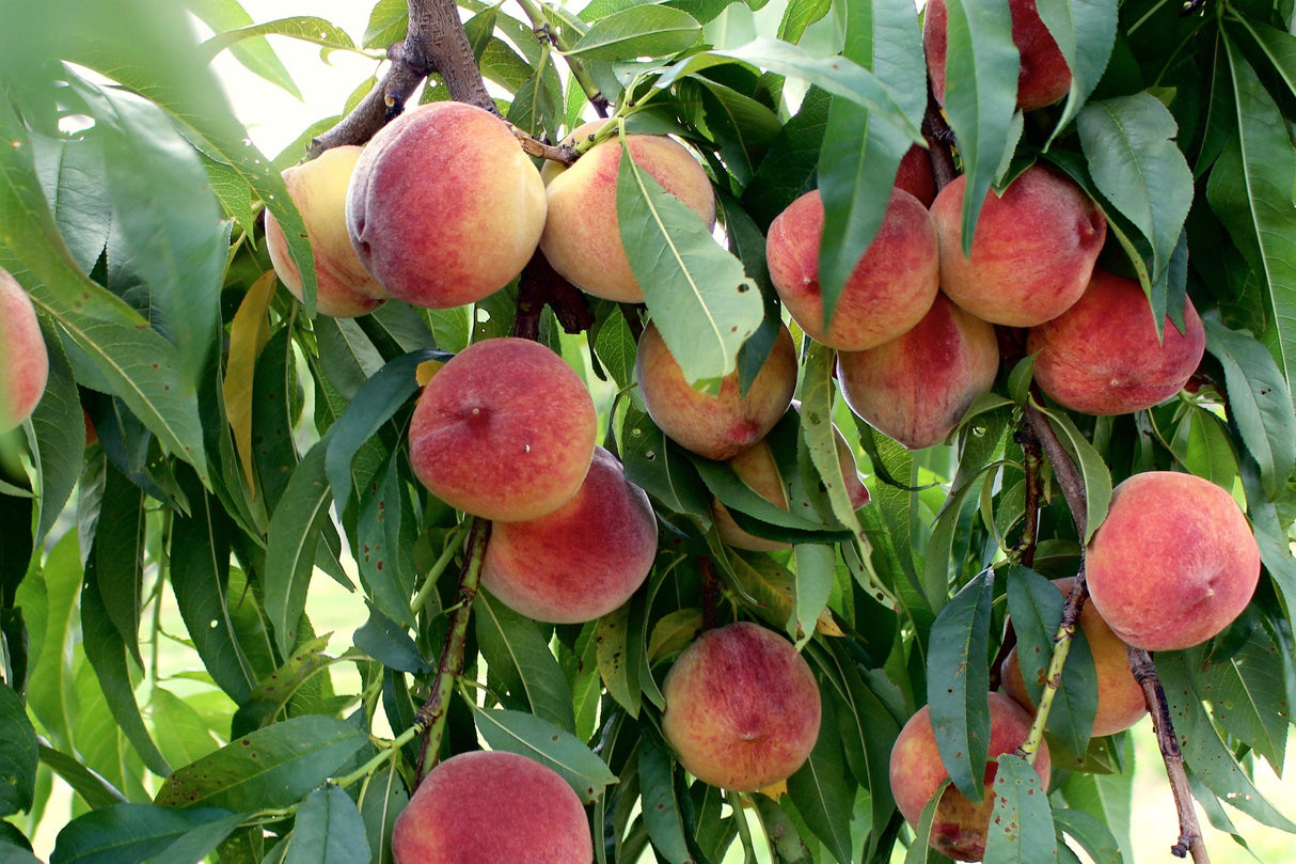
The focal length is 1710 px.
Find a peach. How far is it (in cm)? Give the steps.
Pixel: (445, 206)
Endpoints: (429, 308), (463, 103)
Size in the image = sqrt((463 - 429)^2 + (308 - 103)^2) = 208 px
Real size ≈ 7.5 cm
Depth = focal length * real size / size in the image = 1710 * 7.5 / 208 = 61.7 cm
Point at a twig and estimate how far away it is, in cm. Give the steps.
Pixel: (452, 652)
Endpoints: (415, 786), (485, 519)
Size in the image = sqrt((485 - 415)^2 + (786 - 519)^2) = 276 px
Real size ≈ 10.6 cm
Depth = focal length * real size / size in the image = 1710 * 10.6 / 276 = 65.7 cm
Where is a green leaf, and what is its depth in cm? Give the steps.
Pixel: (684, 278)
Endpoints: (622, 148), (731, 372)
Size in the image = sqrt((731 - 622)^2 + (372 - 148)^2) = 249 px
Real size ≈ 8.3 cm
Depth = focal length * real size / size in the image = 1710 * 8.3 / 249 = 57.0 cm
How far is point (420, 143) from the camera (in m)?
0.616
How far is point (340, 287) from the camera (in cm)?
67.9
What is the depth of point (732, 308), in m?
0.555
